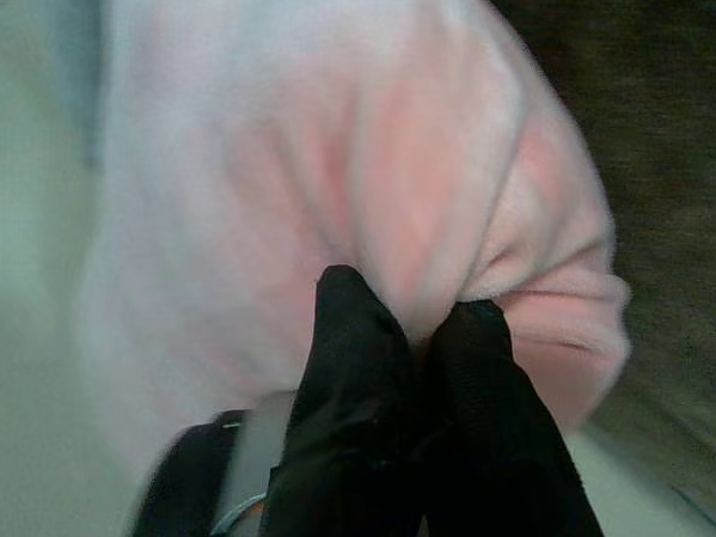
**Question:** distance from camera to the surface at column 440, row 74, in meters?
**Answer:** 0.074 m

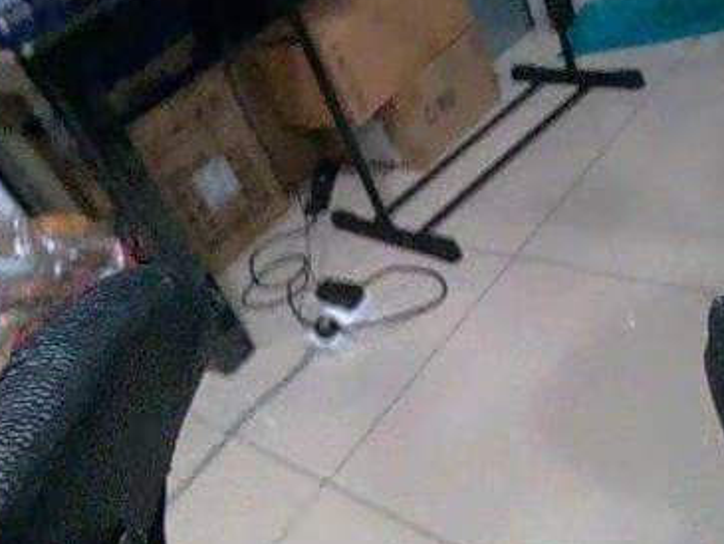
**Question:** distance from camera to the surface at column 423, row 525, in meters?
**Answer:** 1.108 m

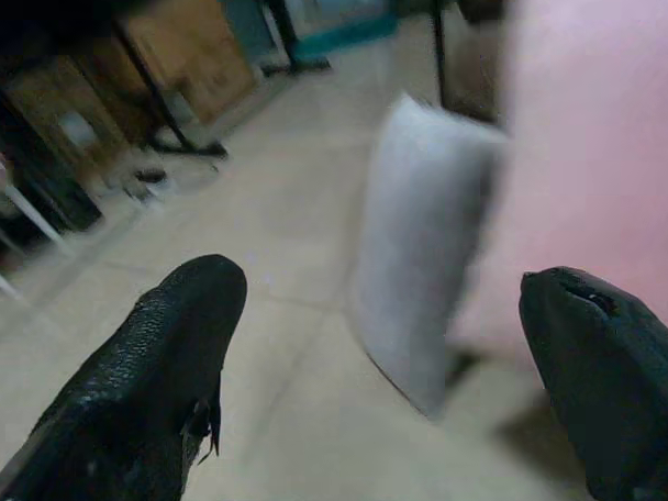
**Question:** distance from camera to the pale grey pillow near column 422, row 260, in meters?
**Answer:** 0.560 m

